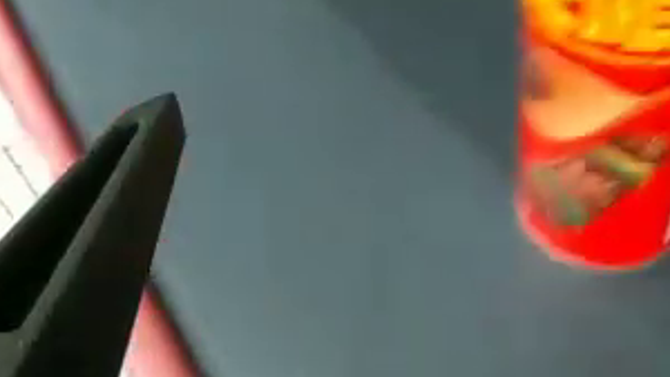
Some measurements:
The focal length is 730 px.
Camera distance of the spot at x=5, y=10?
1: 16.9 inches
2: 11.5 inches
1
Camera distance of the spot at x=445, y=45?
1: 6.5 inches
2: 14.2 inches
2
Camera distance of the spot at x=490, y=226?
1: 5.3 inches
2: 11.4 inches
2
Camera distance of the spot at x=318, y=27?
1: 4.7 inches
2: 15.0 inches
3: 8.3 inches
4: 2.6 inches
2
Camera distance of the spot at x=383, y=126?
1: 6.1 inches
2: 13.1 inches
2
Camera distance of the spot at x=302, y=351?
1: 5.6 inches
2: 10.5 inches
2
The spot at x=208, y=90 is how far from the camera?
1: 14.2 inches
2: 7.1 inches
1
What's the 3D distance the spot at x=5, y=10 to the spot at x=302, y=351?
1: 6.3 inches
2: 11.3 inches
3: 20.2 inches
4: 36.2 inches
2
